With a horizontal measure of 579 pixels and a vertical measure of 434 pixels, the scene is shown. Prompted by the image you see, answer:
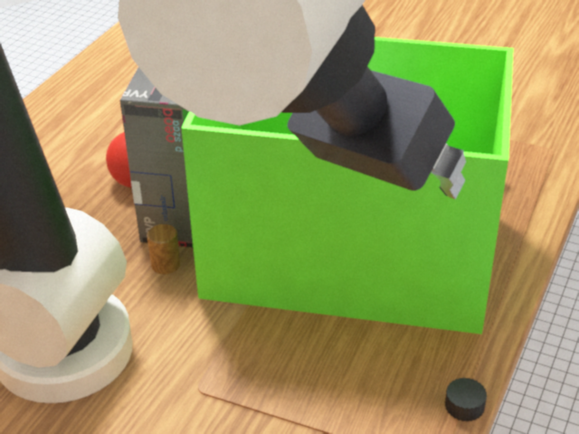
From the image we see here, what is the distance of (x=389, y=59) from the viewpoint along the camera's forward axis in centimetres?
107.1

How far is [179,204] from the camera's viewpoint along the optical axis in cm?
110.6

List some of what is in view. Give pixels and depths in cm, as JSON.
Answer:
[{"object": "cylinder", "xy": [164, 249], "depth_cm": 108.6}]

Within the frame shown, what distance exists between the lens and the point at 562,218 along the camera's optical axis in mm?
1176

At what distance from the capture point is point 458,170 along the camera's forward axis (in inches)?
25.94

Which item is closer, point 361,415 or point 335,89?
point 335,89

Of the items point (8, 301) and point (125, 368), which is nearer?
point (8, 301)

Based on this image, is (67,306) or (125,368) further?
(125,368)

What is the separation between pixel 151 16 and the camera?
1.653ft

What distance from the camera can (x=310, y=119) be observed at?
0.662 m

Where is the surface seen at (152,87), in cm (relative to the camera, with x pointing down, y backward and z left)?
(-13.5, -104.9, 14.3)

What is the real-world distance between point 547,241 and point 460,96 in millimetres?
202

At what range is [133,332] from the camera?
41.06 inches

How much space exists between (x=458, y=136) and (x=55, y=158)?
51.4 centimetres

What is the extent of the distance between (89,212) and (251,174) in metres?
0.317

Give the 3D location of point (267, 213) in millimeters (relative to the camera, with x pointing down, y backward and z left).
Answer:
(-3, -984, 22)

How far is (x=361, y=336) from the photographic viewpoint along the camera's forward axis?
1.030m

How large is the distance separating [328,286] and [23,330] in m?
0.305
